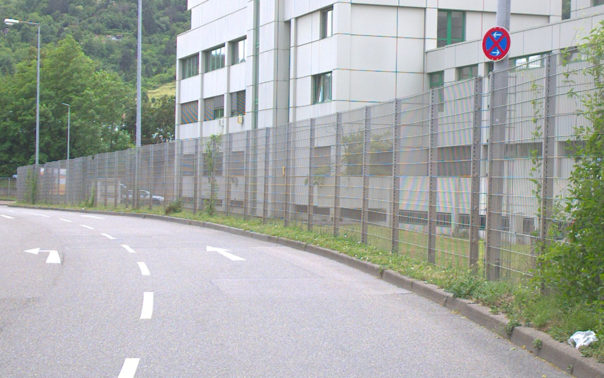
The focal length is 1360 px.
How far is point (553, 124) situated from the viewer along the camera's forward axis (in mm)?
13667

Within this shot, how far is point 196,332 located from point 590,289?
3.79 metres

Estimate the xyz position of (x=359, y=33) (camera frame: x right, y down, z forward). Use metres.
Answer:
(3.04, -8.22, 72.08)

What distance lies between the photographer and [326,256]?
25.2 metres

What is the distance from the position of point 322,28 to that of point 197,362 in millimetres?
66694

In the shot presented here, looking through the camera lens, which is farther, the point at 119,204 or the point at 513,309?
the point at 119,204

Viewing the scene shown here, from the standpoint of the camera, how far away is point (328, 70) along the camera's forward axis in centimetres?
7558

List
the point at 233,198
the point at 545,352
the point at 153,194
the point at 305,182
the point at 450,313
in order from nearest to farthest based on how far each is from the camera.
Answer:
the point at 545,352, the point at 450,313, the point at 305,182, the point at 233,198, the point at 153,194

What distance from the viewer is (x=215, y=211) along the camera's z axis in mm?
42371

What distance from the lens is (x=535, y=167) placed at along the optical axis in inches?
567

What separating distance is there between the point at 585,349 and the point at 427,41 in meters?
63.7

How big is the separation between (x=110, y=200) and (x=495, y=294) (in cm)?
4939

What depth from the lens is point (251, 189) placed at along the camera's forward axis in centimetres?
3727

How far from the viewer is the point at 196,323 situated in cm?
1394

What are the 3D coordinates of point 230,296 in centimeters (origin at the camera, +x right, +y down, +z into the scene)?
(-90, 134, 1717)

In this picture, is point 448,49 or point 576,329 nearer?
point 576,329

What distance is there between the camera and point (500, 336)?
1283cm

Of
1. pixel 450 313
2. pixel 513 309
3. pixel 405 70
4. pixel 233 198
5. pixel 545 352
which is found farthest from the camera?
pixel 405 70

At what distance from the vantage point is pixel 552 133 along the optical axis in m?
13.7

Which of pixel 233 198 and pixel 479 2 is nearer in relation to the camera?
pixel 233 198

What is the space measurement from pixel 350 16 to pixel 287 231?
42002 mm

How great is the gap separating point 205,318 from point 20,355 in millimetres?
3208

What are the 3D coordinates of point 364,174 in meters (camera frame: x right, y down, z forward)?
(1.16, -0.27, 25.13)
